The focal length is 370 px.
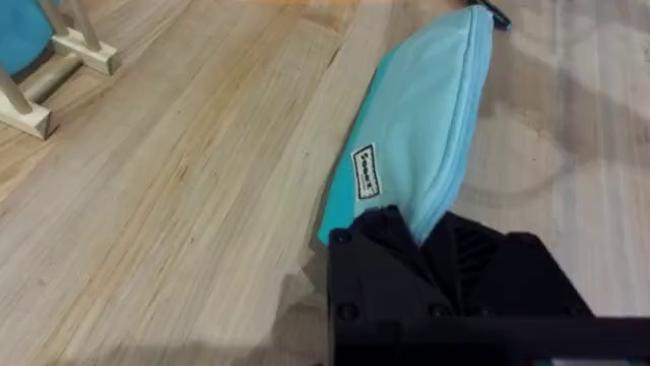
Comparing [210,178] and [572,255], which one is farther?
[572,255]

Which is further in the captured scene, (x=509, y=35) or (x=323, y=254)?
(x=509, y=35)

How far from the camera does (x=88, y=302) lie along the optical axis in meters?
0.208

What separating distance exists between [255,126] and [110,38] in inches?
5.41

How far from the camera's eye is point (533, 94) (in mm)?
382

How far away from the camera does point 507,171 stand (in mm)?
325

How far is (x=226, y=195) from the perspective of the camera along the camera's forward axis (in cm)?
25.6

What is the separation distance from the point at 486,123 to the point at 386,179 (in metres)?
0.193

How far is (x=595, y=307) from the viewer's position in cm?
28.1

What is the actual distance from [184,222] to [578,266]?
30.2 centimetres

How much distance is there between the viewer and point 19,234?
21.6cm

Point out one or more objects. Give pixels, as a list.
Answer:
- fabric (427, 122)

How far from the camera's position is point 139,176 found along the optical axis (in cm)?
24.8

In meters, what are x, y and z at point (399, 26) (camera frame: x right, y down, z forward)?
(0.080, -0.165, 0.383)

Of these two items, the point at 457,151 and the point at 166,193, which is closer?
the point at 457,151

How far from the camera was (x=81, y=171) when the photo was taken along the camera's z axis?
24.1 centimetres

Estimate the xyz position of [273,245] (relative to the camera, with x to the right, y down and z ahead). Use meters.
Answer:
(-0.032, 0.039, 0.247)

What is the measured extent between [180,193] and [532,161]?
302 mm
